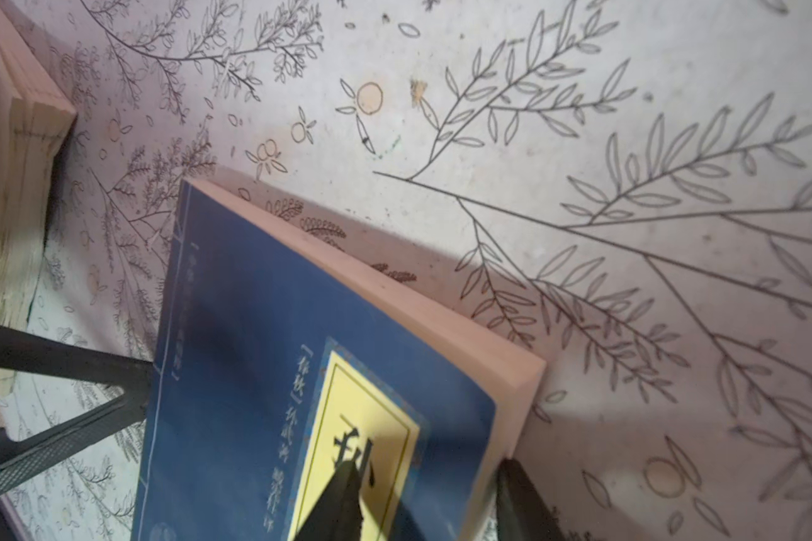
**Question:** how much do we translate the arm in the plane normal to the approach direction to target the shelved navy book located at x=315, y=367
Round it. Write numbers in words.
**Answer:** Left three centimetres / up two centimetres.

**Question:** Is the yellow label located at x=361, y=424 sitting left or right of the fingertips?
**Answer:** Left.

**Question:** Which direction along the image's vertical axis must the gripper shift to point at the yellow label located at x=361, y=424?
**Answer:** Up.

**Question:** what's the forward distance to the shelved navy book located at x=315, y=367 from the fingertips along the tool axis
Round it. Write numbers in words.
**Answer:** Two centimetres.

